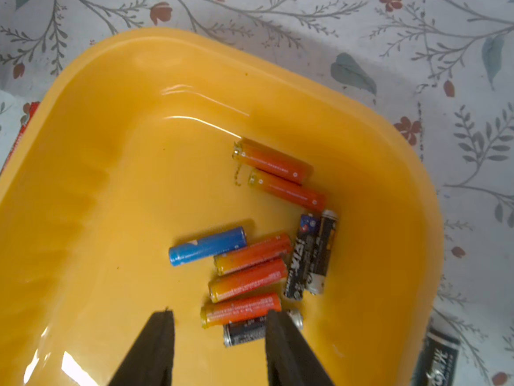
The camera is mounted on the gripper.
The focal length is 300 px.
- what's the side-to-side gap from the fingers to the storage box at (97, 224)
Use a full sentence.
- The arm's lateral step to align the jaws with the storage box at (97, 224) is 73 millimetres to the left.
- If I wanted my jaws lined up with the large black battery at (438, 374), how far would I slide sideways? Use a full sentence.
- The lateral offset of the large black battery at (438, 374) from the gripper fingertips is 110 millimetres to the right.
- Would the hand remain short of the storage box at (97, 224) following a 50 millimetres forward move along its axis? Reply YES or NO.
- YES.
- In the gripper's frame of reference, is the large black battery at (438, 374) up or down from the jaws' axis, and how much? Use a full sentence.
- Measured in the wrist cam image, the large black battery at (438, 374)'s vertical distance from the end effector's aim line is 68 millimetres down.
- Camera-to-large black battery at (438, 374) range? Use a full sentence.
- The distance from the camera to the large black battery at (438, 374) comes out to 148 millimetres.
